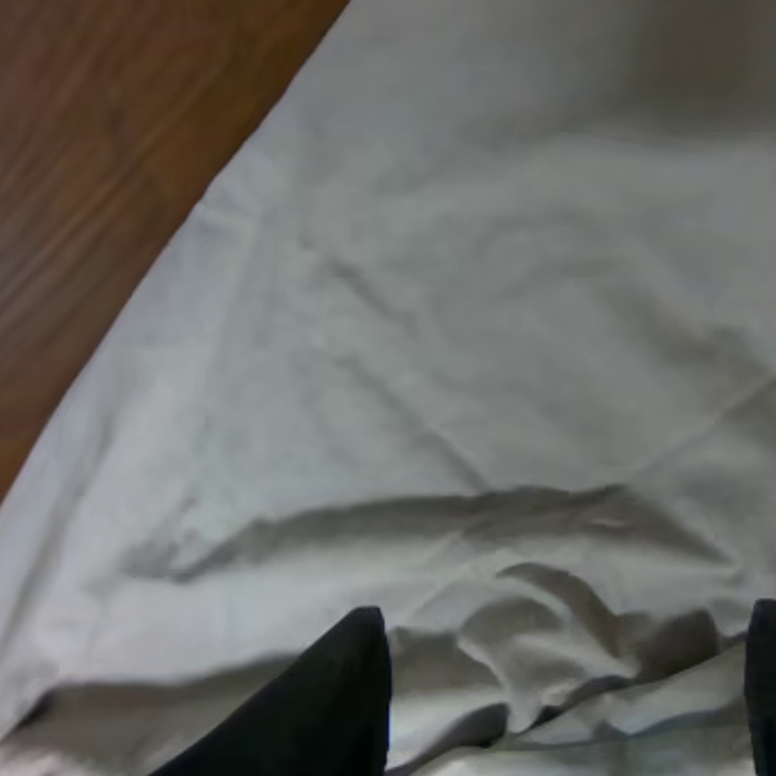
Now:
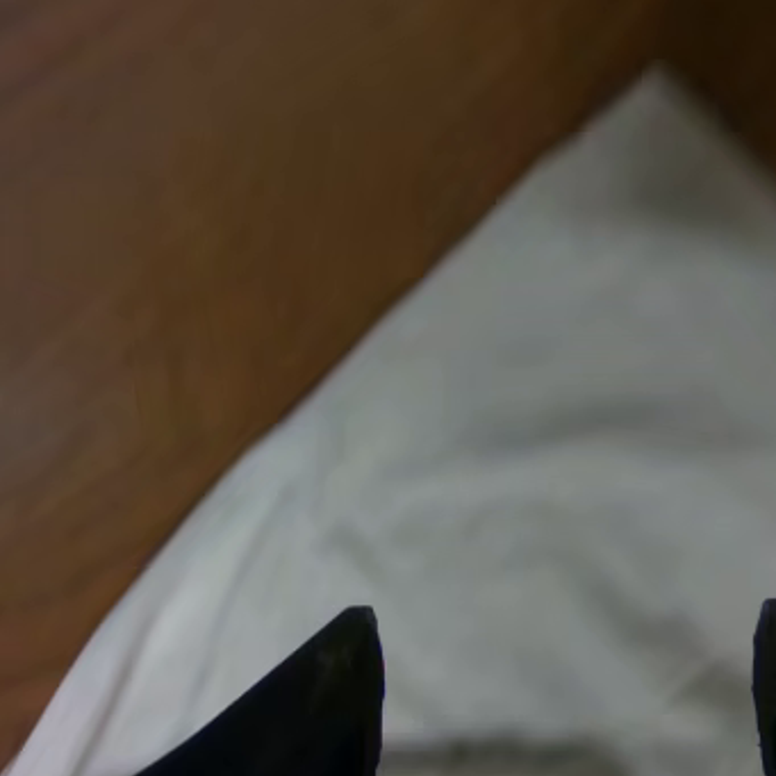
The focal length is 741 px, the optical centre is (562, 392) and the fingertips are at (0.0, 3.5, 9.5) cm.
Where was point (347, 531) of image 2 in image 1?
[336, 260]
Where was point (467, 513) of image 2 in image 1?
[469, 226]
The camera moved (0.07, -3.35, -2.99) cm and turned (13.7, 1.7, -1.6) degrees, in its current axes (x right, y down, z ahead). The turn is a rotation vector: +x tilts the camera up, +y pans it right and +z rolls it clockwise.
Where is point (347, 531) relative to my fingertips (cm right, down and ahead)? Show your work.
Match in image 1: (336, 260)
Lens distortion: small
Without the rotation = (336, 260) rotated by (-13.7, -1.7, 1.6) degrees = (316, 432)
Shift in y = 432 - 531 = -99 px
Pixels from centre = 432 - 392 = 40 px
Depth = (focal length * move down - pixels from centre * move ahead) / shift = (741 * (-3.35) - 40 * (-2.99)) / (-99) = (-2482.35 - (-119.6)) / (-99) = -2362.75 / (-99) = 23.9 cm
Right of the camera = (x - centre x) * depth / focal length = (347 - 562) * 23.9 / 741 = -6.9 cm
Down from the camera = (y - centre y) * depth / focal length = (531 - 392) * 23.9 / 741 = 4.5 cm
From the fingertips = (right, down, depth) - fingertips = (-6.9, 4.5, 23.9) - (0.0, 3.5, 9.5) = (-6.9, 1.0, 14.4) cm
If I closed now, would that point be between the fingertips? no
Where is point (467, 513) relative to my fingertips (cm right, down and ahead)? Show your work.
Match in image 1: (469, 226)
Lens distortion: small
Without the rotation = (469, 226) rotated by (-13.7, -1.7, 1.6) degrees = (451, 403)
Shift in y = 403 - 513 = -110 px
Pixels from centre = 403 - 392 = 11 px
Depth = (focal length * move down - pixels from centre * move ahead) / shift = (741 * (-3.35) - 11 * (-2.99)) / (-110) = (-2482.35 - (-32.89)) / (-110) = -2449.46 / (-110) = 22.3 cm
Right of the camera = (x - centre x) * depth / focal length = (467 - 562) * 22.3 / 741 = -2.9 cm
Down from the camera = (y - centre y) * depth / focal length = (513 - 392) * 22.3 / 741 = 3.6 cm
From the fingertips = (right, down, depth) - fingertips = (-2.9, 3.6, 22.3) - (0.0, 3.5, 9.5) = (-2.9, 0.1, 12.8) cm
If I closed now, would that point be between the fingertips? no
